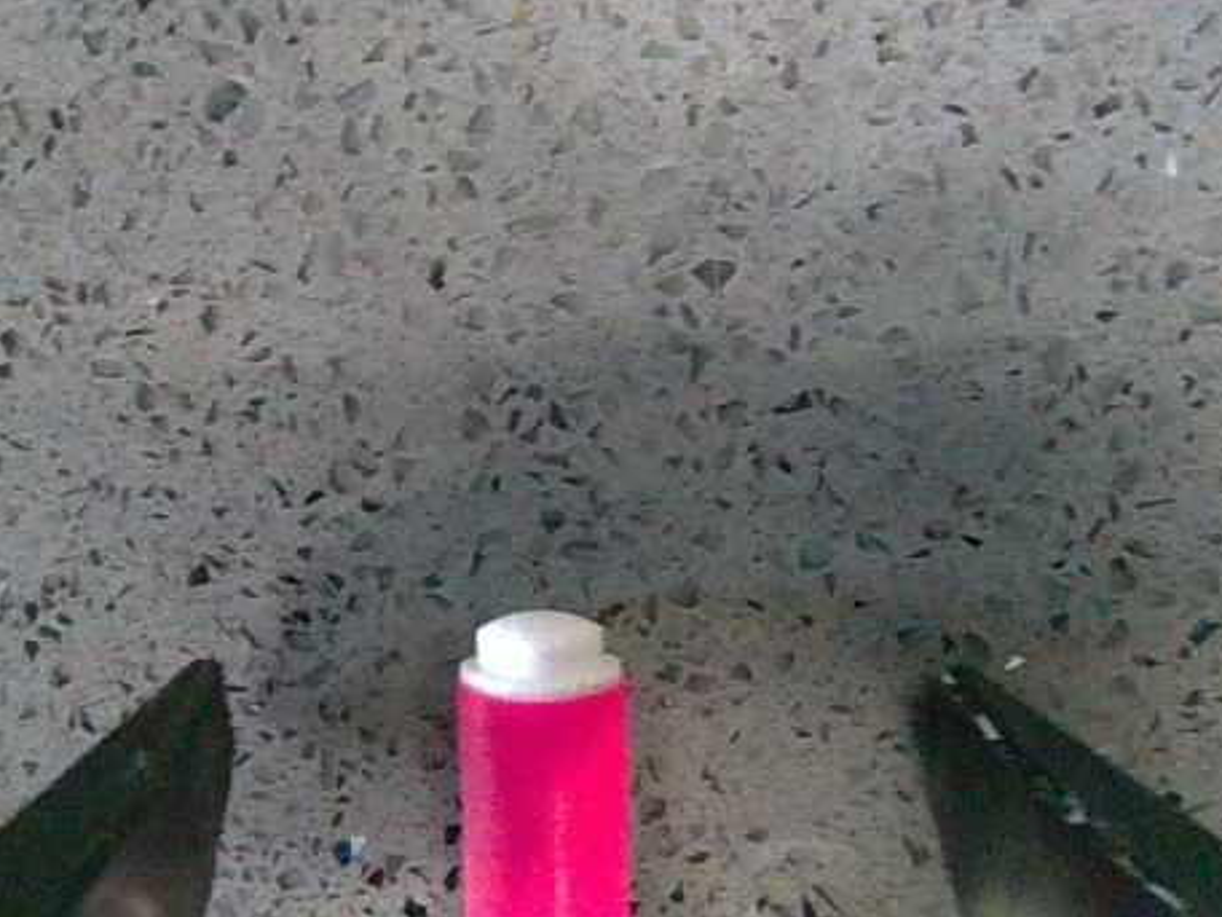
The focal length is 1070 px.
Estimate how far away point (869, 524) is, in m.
0.098
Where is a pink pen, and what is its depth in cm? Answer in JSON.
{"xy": [542, 695], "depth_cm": 9.1}
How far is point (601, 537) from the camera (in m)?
0.101
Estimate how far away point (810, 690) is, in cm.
9.9
